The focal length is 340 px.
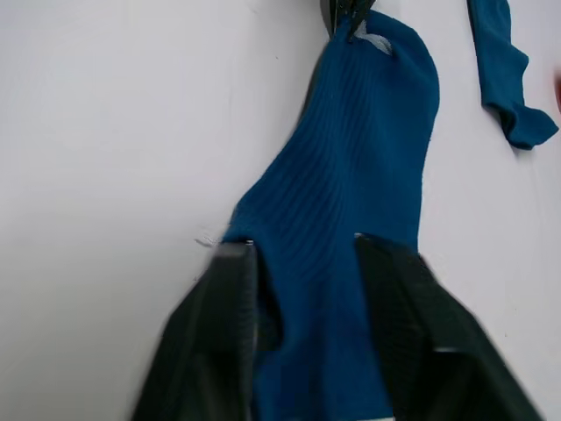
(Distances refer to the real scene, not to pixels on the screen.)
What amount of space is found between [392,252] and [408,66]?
0.452ft

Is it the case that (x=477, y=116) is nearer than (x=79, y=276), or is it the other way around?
(x=79, y=276)

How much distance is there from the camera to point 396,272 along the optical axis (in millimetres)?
72

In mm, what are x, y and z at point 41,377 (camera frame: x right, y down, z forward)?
(-52, 36, 74)

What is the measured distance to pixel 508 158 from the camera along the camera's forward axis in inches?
11.38

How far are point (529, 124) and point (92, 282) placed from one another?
1.197ft

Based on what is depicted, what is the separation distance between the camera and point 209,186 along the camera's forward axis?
10.7 cm

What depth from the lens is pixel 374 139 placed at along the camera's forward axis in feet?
0.503

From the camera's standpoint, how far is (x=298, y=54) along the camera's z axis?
0.489 ft

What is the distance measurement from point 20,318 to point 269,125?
93 mm

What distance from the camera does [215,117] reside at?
0.379 ft

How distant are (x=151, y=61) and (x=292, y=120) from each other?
0.054 m

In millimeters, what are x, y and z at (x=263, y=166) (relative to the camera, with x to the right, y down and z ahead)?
(-6, -15, 119)

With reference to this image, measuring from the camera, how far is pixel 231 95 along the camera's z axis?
122 mm

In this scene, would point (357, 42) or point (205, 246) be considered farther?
point (357, 42)

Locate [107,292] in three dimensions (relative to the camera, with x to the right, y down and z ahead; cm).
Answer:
(-4.3, 2.0, 8.5)

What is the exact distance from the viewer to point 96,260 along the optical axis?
0.281 ft

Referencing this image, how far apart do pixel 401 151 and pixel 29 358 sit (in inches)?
6.32

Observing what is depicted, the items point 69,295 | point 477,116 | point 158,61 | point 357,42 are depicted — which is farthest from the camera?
point 477,116

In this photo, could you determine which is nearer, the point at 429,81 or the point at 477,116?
the point at 429,81

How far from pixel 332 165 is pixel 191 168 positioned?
51 mm

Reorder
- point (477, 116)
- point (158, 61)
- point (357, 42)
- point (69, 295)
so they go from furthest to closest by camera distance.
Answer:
point (477, 116)
point (357, 42)
point (158, 61)
point (69, 295)

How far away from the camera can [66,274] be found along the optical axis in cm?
8.1
